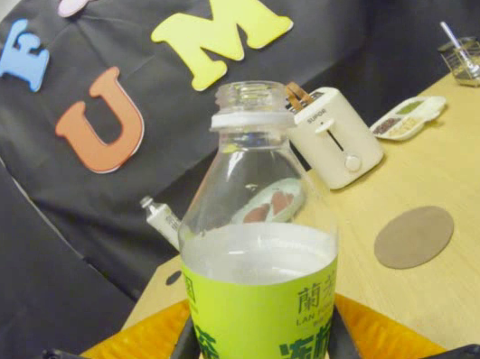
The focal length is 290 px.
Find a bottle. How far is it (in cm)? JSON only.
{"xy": [259, 227], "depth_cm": 9.7}
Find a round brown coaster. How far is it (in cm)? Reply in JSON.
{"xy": [412, 239], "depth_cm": 31.0}
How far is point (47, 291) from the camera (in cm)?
67.4
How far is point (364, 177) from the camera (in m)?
0.539
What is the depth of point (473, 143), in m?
0.378
